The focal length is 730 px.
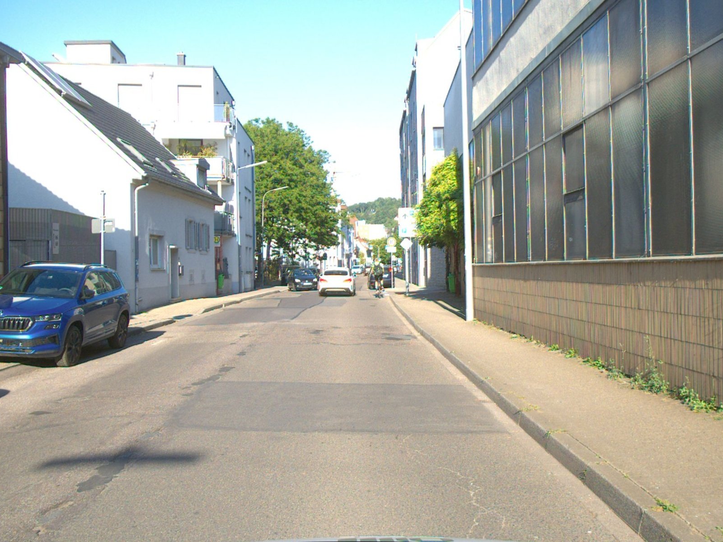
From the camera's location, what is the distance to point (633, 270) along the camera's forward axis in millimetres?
8716

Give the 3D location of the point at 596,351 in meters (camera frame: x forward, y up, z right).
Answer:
(10.04, -1.05, 3.22)

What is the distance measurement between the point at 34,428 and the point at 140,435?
1.55 metres

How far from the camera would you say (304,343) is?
14730mm

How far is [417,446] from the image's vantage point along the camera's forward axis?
6619 mm

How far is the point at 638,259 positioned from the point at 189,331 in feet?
43.1

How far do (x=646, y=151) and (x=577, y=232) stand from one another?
276 cm

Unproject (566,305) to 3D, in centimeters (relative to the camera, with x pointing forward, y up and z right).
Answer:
(1124, -50, 316)

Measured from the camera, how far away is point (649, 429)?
6376 mm

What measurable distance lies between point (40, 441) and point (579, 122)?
810 centimetres

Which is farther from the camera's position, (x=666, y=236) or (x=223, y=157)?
(x=223, y=157)

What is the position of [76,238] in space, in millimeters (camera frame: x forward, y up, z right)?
(21235, 903, -8333)

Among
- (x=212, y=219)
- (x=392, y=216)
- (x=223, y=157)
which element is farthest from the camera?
(x=223, y=157)

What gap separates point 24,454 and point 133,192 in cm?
1987

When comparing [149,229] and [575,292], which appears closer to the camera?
[575,292]

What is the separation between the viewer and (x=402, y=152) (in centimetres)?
7076

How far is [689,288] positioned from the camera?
24.2ft

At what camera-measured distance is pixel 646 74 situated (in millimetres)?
8410

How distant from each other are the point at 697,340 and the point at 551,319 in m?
4.74

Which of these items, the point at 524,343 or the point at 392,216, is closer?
the point at 524,343

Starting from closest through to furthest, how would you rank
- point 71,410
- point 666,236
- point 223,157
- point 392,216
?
point 666,236 < point 71,410 < point 392,216 < point 223,157

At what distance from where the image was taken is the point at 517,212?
14.3m

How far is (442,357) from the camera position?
1293 cm
